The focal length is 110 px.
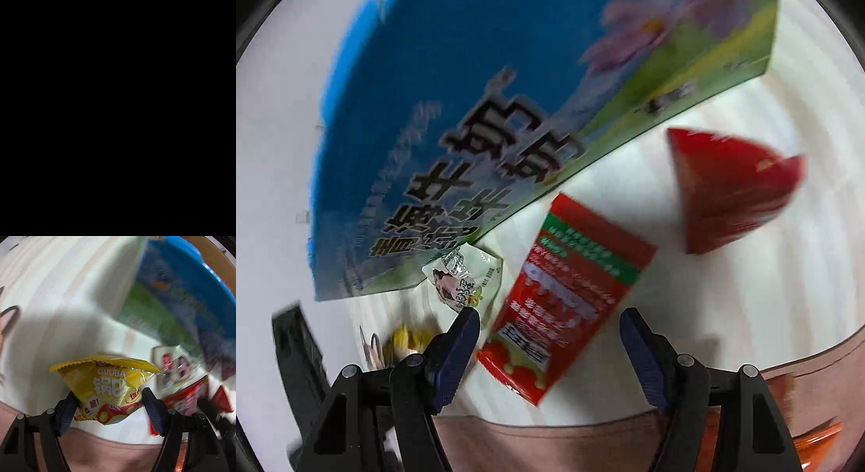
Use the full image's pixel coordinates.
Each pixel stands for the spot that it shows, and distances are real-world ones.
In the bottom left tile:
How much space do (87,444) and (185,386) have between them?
6.28 inches

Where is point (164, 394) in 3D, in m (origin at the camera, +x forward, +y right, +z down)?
(0.129, 0.061, 0.051)

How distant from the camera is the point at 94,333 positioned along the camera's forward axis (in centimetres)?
11.7

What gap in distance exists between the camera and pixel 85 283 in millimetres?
110

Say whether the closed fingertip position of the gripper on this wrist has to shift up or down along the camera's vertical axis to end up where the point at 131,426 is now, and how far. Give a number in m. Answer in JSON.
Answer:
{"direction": "down", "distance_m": 0.052}

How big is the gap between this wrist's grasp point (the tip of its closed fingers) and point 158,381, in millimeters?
61

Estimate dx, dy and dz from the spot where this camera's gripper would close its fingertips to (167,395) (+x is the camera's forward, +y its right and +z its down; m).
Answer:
(0.001, 0.076, 0.013)

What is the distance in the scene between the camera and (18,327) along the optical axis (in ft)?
0.28

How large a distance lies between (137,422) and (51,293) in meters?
0.19

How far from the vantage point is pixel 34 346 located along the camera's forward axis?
95 millimetres

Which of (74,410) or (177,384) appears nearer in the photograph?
(74,410)

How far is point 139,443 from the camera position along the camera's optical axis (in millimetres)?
122

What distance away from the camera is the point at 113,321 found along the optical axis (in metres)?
0.12

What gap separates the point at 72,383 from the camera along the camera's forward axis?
0.08 metres

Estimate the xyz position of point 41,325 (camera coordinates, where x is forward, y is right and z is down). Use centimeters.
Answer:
(9.7, -8.3, -3.3)

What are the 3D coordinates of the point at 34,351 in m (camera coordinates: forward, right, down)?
(0.095, -0.089, -0.004)

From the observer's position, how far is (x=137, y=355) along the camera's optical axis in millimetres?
128

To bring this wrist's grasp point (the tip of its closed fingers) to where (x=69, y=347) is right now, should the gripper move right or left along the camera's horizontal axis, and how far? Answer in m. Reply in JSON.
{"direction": "left", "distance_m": 0.040}

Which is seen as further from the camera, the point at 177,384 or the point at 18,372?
the point at 177,384

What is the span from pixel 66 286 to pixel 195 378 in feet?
0.72

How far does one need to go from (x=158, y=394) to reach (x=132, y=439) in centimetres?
7.5

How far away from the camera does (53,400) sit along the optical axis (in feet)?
0.33

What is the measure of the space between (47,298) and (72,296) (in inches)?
1.20

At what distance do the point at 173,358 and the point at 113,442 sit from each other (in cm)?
13.9

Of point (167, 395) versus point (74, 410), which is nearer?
point (74, 410)
